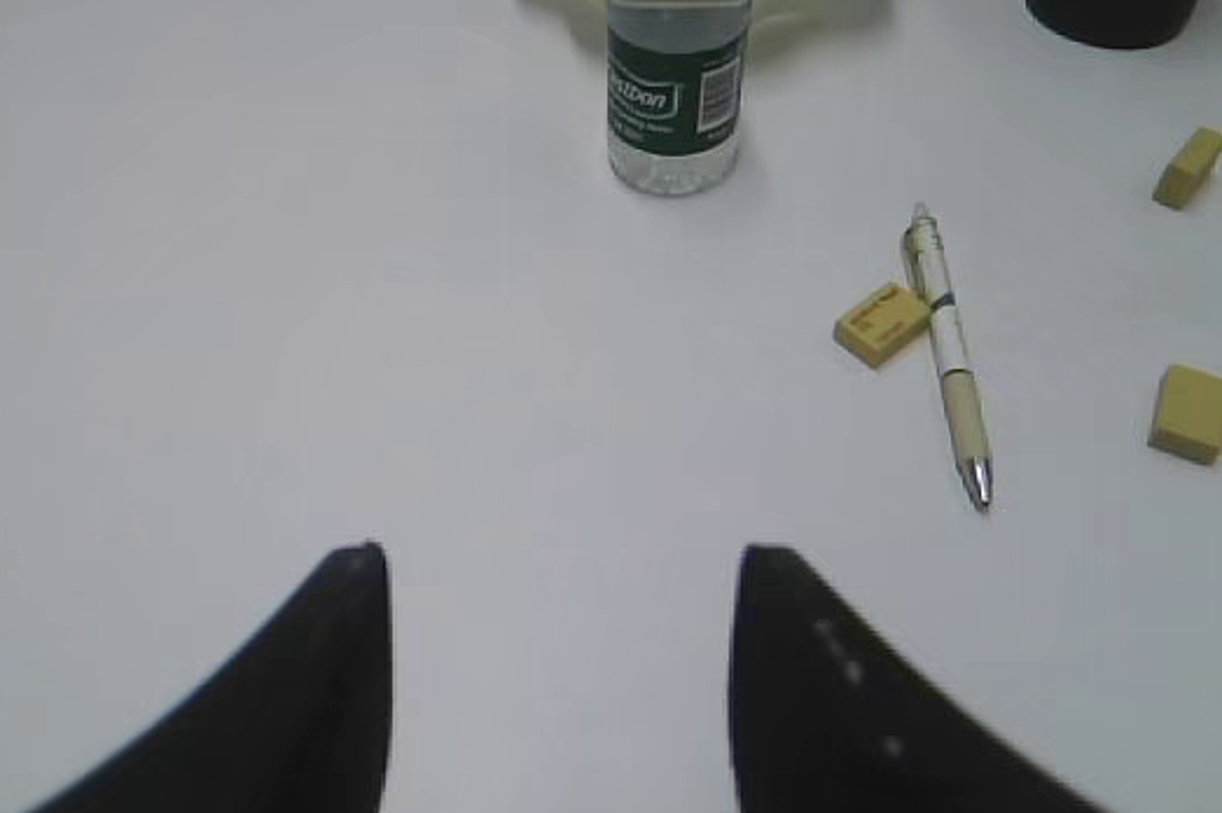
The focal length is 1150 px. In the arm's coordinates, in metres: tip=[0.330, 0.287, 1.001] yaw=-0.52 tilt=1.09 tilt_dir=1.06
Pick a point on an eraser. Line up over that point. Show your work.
Eraser: at (889, 316)
Where the gripper would land: below the image
Gap right in the image ≈ 0.129 m
Gap up in the image ≈ 0.240 m
Image right, in the arm's axes = (cos(yaw), sin(yaw)) = (cos(-0.52), sin(-0.52)) = (0.868, -0.497)
Image up, in the arm's axes = (-sin(yaw), cos(yaw)) = (0.497, 0.868)
Move = gap right × image right + gap up × image up = 0.129 × (0.868, -0.497) + 0.240 × (0.497, 0.868) = (0.231, 0.144) m
Target = tip + move = (0.330, 0.287) + (0.231, 0.144) = (0.561, 0.431) m
Length of the move = √(0.231² + 0.144²) = 0.272 m
Lined up already (within 0.02 m)? 0.272 ≥ 0.02, so no
